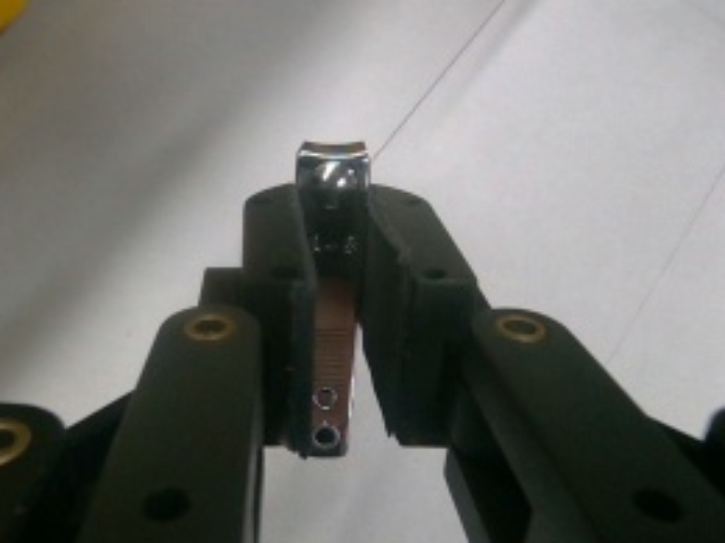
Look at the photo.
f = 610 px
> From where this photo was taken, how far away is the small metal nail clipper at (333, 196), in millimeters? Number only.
101
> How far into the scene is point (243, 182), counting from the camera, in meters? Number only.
0.18
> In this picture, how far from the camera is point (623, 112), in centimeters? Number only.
22
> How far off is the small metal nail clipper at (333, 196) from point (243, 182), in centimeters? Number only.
8
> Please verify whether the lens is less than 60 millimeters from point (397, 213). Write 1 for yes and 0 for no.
0
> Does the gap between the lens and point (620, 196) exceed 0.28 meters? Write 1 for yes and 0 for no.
0
